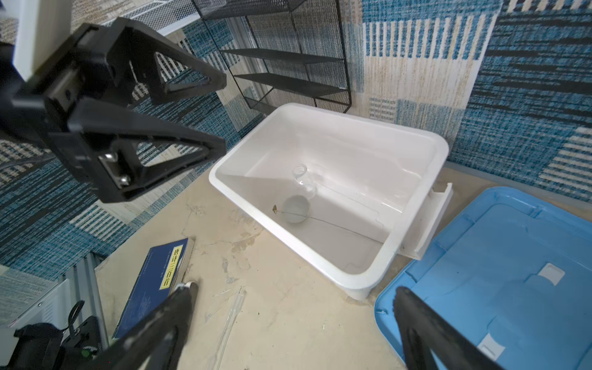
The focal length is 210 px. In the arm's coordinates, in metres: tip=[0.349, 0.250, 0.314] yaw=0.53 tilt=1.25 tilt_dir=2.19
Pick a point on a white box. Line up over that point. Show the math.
White box: pixel (441, 150)
Going straight down, the gripper lands at: (345, 366)
Error right in the picture ≈ 0.173 m
Error up in the picture ≈ 0.185 m
Picture right, in the arm's axes = (cos(yaw), sin(yaw)) = (cos(0.53), sin(0.53)) = (0.863, 0.506)
Picture up, in the arm's axes = (-sin(yaw), cos(yaw)) = (-0.506, 0.863)
Move = error right × picture right + error up × picture up = 0.173 × (0.863, 0.506) + 0.185 × (-0.506, 0.863) = (0.056, 0.247) m
New position = tip + move = (0.349, 0.250) + (0.056, 0.247) = (0.405, 0.497) m
Length of the move = √(0.056² + 0.247²) = 0.253 m
Lined up before moving (within 0.02 m)? 0.253 ≥ 0.02, so no
